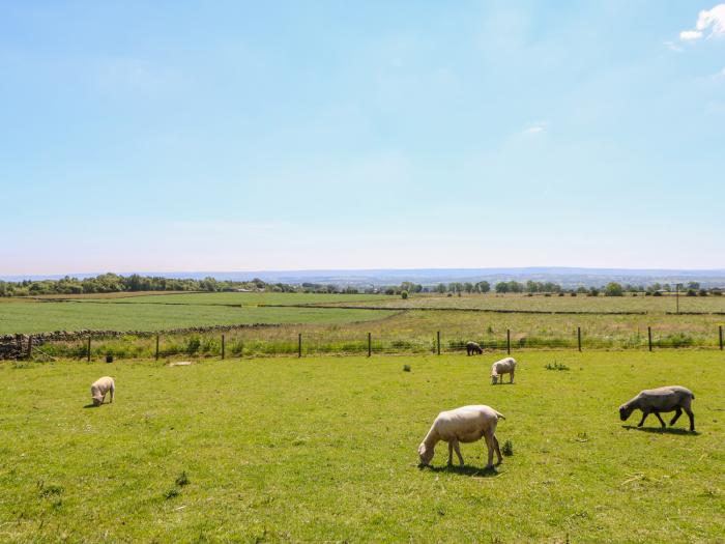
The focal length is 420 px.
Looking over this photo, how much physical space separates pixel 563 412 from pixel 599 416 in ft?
3.67

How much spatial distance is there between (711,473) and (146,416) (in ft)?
56.0

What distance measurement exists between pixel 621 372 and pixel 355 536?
21230mm

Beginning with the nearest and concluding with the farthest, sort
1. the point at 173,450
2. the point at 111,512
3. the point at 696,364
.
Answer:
the point at 111,512, the point at 173,450, the point at 696,364

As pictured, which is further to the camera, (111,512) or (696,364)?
(696,364)

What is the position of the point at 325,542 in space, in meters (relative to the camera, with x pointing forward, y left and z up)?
(7.38, 0.64, -4.71)

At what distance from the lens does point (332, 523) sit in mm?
7910

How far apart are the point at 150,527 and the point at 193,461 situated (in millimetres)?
3175

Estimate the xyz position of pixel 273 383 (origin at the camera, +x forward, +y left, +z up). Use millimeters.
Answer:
(21922, 4587, -5794)

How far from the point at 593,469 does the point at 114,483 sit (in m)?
11.3

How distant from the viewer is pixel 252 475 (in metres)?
10.2

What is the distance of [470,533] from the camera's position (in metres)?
7.52

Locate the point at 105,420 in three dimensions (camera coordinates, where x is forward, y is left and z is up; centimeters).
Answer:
(1509, 917, -528)

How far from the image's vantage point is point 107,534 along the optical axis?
25.1ft

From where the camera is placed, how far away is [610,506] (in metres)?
8.38

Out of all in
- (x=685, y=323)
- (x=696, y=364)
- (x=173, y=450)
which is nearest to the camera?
(x=173, y=450)

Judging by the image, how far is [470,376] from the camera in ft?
75.8

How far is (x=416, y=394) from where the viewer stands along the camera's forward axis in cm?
1881

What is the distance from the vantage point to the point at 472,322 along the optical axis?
6188 centimetres

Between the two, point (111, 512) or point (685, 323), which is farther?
point (685, 323)

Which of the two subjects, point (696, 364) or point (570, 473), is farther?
point (696, 364)

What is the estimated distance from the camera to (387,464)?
419 inches

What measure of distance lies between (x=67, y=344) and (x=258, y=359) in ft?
55.9
